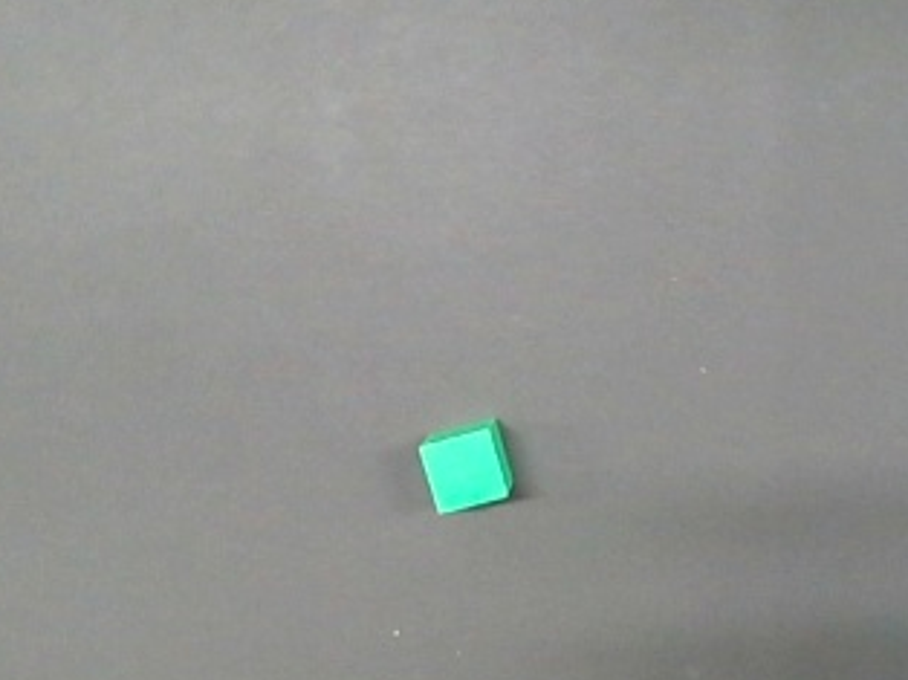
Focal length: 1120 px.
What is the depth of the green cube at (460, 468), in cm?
56.7
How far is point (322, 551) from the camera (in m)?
0.59
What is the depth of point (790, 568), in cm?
58.8
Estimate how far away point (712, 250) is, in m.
0.55
